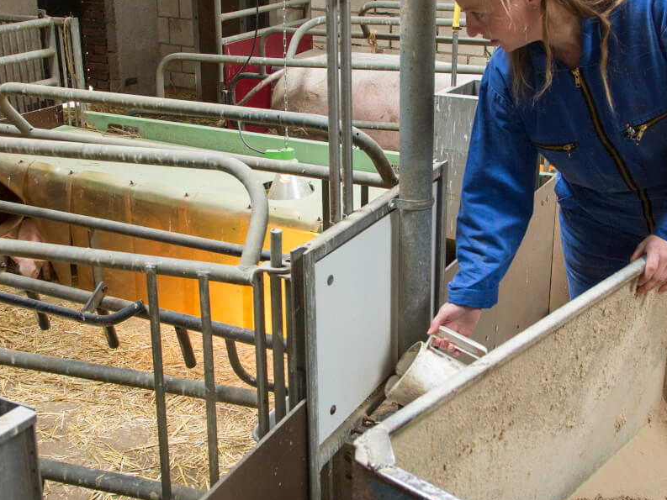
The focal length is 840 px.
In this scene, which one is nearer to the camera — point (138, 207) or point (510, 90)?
point (510, 90)

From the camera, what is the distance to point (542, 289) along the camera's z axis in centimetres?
308

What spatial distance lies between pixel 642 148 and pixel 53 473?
4.67ft

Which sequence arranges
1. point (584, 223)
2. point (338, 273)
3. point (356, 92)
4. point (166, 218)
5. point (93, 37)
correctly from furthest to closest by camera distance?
point (93, 37)
point (356, 92)
point (166, 218)
point (584, 223)
point (338, 273)

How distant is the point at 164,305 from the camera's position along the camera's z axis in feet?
11.4

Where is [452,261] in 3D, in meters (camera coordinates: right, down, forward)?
(0.41, 0.04, 2.89)

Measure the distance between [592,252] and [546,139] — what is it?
43 cm

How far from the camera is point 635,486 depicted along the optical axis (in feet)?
6.01

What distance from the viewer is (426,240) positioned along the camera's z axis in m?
1.88

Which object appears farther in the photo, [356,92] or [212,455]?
[356,92]

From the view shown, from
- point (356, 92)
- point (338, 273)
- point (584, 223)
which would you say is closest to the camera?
point (338, 273)

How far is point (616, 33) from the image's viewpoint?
5.52 feet

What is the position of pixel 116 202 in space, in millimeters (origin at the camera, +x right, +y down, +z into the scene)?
(-892, -199, 3420)

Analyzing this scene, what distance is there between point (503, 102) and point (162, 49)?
6659 mm

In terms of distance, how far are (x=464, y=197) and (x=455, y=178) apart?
1.09m

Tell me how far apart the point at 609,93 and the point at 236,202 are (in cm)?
169

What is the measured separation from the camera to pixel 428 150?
1810 mm

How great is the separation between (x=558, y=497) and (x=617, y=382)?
28 centimetres

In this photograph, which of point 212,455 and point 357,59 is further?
point 357,59

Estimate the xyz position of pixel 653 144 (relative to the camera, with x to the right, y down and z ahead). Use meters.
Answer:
(0.67, -0.23, 1.77)

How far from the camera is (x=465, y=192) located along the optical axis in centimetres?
193

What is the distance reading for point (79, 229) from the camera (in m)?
3.60

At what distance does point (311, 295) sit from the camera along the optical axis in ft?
5.08
